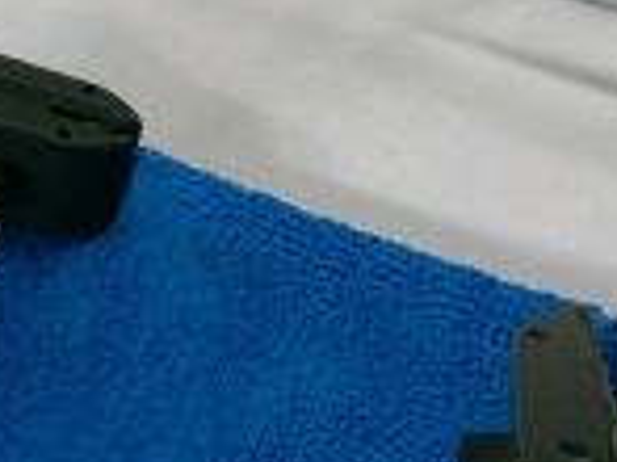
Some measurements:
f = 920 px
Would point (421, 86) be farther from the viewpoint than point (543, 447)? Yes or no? yes
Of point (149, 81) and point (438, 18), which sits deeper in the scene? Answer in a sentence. Point (149, 81) is more distant.
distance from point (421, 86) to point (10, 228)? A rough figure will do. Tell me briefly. Around 4 inches.
